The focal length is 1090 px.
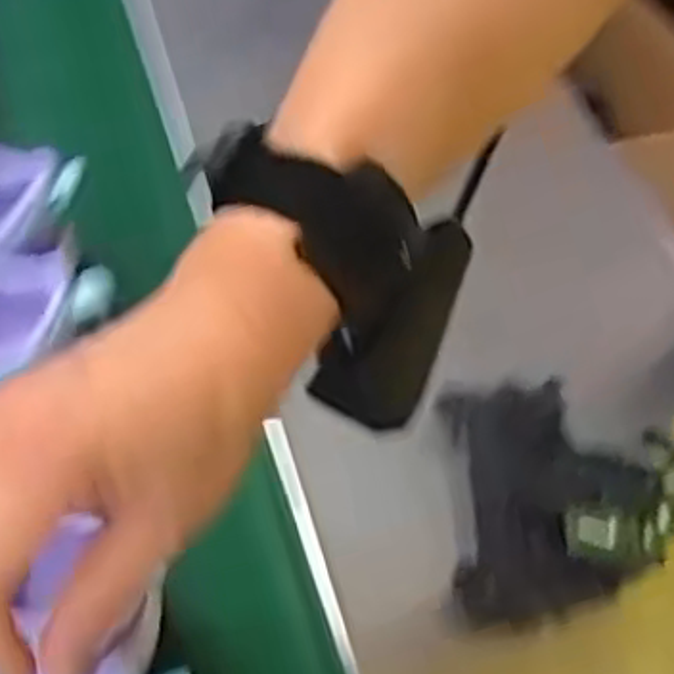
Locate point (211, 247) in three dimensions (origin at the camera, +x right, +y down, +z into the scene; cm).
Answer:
(-3.6, -2.6, 31.0)

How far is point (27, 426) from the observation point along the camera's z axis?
27.0cm

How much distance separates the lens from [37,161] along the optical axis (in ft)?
1.730

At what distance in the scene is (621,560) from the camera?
0.459 meters

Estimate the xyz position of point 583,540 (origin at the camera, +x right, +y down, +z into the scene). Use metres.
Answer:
(0.098, 0.082, 0.456)

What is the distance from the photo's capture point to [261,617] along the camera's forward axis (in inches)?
19.69

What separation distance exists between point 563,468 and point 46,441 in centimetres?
29.3

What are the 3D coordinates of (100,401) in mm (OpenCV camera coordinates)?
(-60, 16, 273)

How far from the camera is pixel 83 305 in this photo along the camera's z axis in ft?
1.495

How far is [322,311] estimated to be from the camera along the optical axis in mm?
306

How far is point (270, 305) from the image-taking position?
11.66 inches

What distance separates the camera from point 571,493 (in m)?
0.490

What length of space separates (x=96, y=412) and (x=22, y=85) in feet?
1.574

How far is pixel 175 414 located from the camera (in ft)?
0.919
